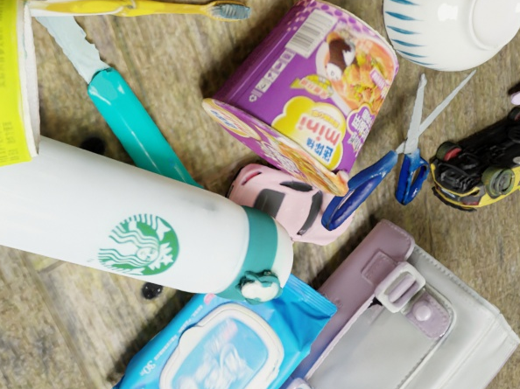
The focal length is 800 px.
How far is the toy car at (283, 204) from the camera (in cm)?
60.4
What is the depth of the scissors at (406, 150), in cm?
61.7
